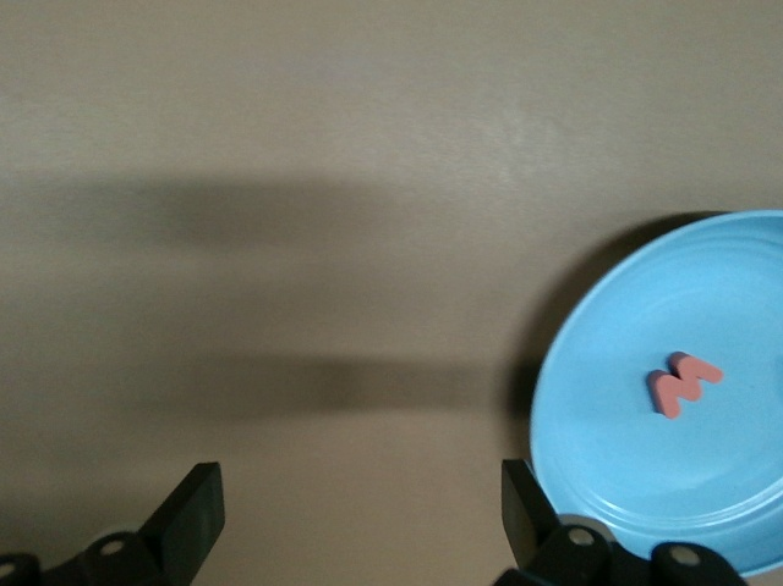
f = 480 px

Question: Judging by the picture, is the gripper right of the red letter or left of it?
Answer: left

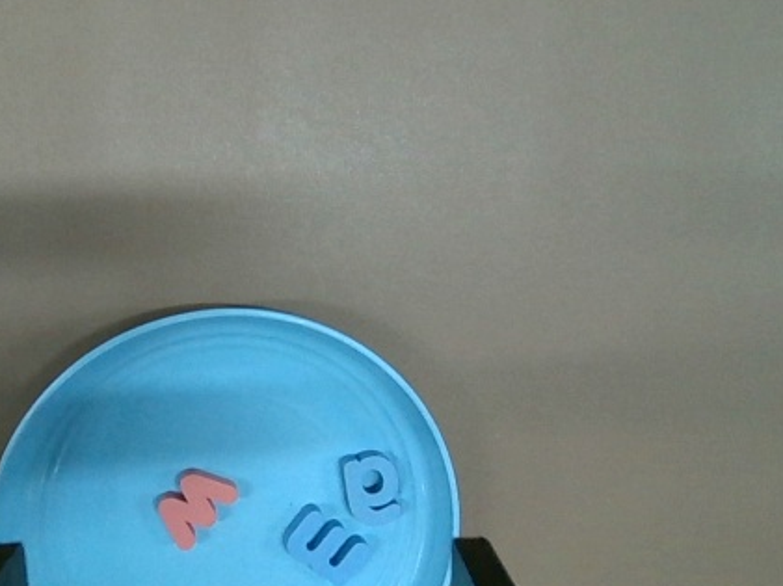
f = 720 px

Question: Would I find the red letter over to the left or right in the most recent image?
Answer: left

